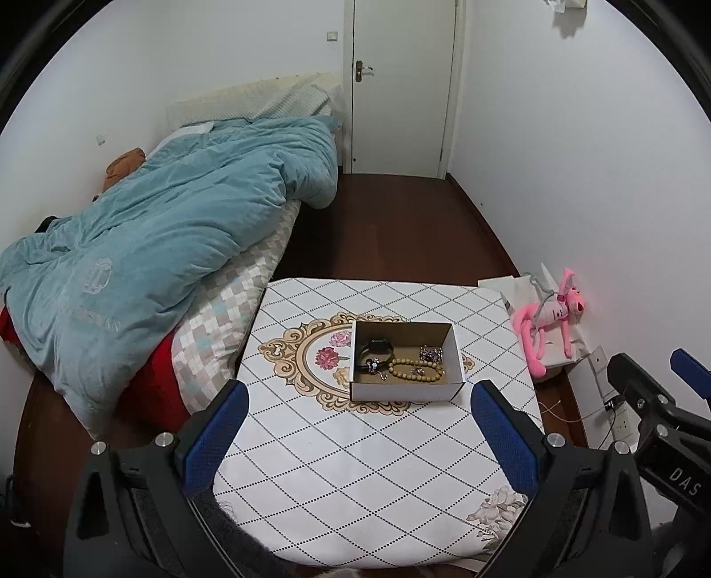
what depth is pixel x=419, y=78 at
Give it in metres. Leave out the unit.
1.60
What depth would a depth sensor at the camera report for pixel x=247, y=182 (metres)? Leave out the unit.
0.64
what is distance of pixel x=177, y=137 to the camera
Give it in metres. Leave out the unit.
1.33
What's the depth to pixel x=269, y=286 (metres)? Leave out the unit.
0.63
